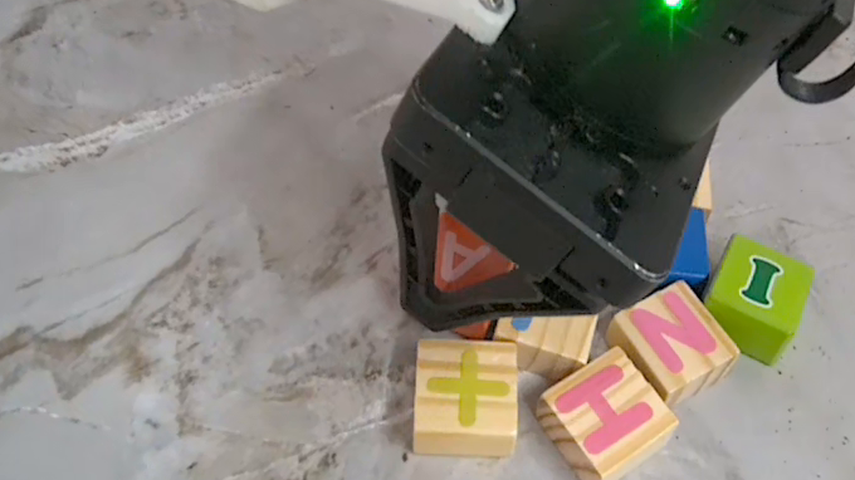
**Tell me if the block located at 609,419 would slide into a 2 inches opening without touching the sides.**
yep

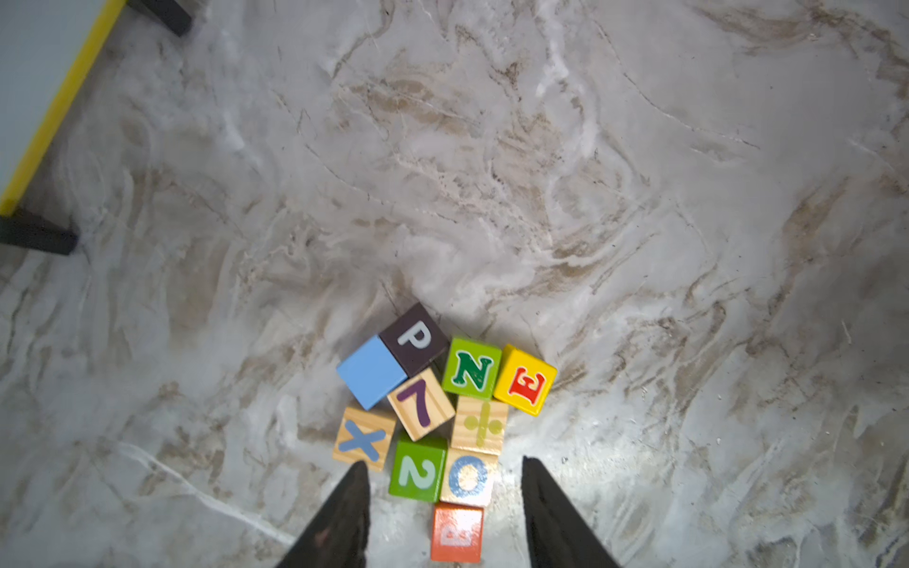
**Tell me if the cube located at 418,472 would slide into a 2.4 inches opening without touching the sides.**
yep

